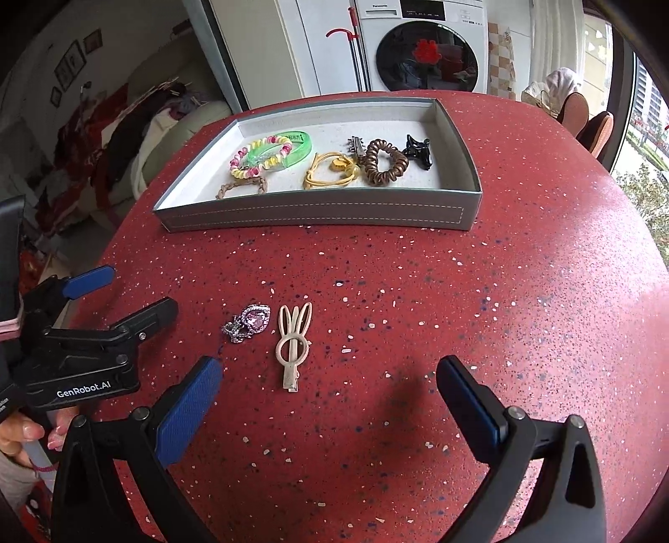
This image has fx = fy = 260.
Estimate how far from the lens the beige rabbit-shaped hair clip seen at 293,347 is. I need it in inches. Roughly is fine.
6 in

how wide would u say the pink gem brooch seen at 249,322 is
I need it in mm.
17 mm

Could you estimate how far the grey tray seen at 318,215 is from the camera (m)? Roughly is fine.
0.19 m

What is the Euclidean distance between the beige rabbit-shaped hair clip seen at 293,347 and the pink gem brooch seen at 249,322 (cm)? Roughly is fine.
3 cm

